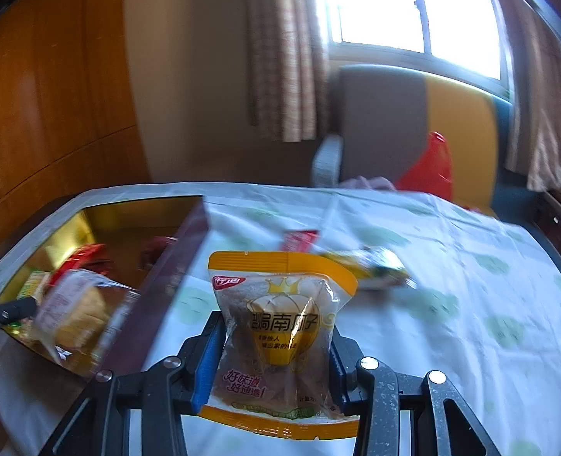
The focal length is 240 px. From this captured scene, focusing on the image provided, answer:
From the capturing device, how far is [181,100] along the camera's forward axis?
132.4 cm

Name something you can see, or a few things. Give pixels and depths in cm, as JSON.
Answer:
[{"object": "tin", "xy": [136, 213], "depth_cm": 33.9}]

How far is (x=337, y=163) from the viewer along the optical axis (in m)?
0.645

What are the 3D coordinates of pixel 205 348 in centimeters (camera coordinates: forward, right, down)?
(8.0, -2.9, 4.6)

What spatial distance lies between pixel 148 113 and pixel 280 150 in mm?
1068

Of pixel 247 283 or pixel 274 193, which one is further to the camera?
pixel 274 193

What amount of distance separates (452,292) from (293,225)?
0.731 ft

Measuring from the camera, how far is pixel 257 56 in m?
0.882

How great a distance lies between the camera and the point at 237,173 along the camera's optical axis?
1.486m

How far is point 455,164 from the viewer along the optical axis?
80.3cm

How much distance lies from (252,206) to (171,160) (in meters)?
1.509

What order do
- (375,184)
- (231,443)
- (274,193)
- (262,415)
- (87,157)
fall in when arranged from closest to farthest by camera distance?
1. (262,415)
2. (231,443)
3. (274,193)
4. (375,184)
5. (87,157)

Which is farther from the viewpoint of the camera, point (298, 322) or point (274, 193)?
point (274, 193)

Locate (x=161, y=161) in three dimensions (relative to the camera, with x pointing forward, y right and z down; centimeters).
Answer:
(163.1, -91.1, -54.1)

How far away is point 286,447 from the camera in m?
0.102

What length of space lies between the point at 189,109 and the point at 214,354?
5.296 feet

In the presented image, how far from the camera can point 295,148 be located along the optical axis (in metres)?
1.281

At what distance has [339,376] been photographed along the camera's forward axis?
69 millimetres
